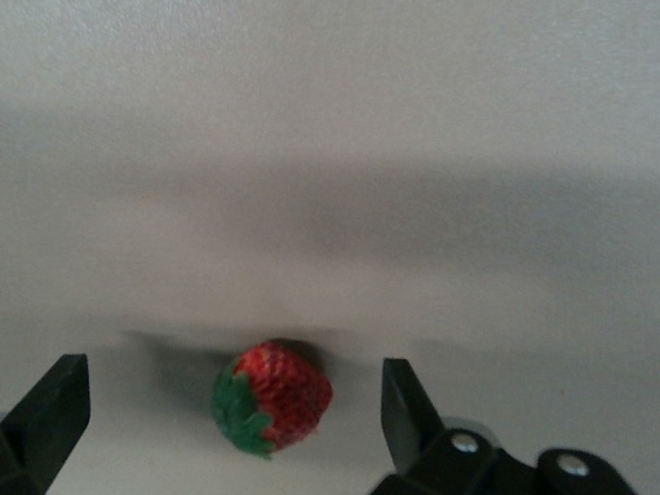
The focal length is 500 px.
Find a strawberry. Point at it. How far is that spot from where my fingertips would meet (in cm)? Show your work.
Where the fingertips would meet: pixel (240, 368), depth: about 16.4 cm
Strawberry: pixel (271, 397), depth: about 14.8 cm
Ahead = object depth - fingertip depth = 14.8 - 16.4 = -1.6 cm
Right of the fingertips: about 1.0 cm
Down from the fingertips: about 0.3 cm
Straight-line distance = sqrt(ahead^2 + right^2 + down^2) = sqrt((-1.6)^2 + 1.0^2 + 0.3^2) = 1.9 cm
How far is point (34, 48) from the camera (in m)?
0.152
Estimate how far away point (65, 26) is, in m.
0.150
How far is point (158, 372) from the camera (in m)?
0.172
